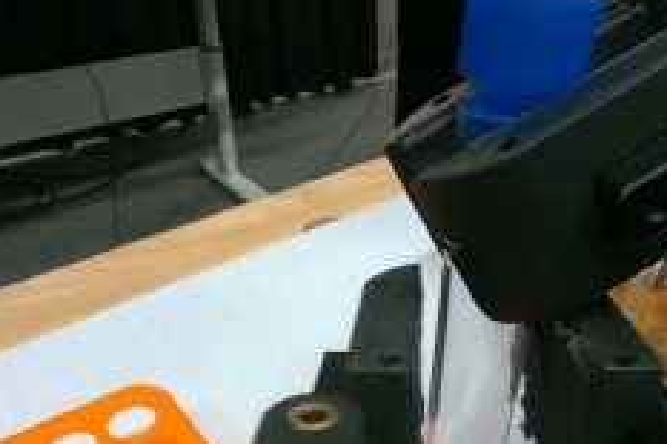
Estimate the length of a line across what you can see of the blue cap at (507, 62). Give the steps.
Physical size: about 1.6 cm
Edges: (459, 57), (584, 72)
Apparent size = sqrt((584 - 459)^2 + (72 - 57)^2) = 126 px
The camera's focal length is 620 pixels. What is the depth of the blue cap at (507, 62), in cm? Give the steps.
Depth = focal length * physical size / apparent size = 620 * 1.6 / 126 = 7.9 cm
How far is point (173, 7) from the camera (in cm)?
192.9
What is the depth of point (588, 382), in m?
0.071
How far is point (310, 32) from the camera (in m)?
2.350
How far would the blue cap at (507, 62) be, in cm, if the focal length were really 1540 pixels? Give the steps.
Depth = focal length * physical size / apparent size = 1540 * 1.6 / 126 = 19.6 cm
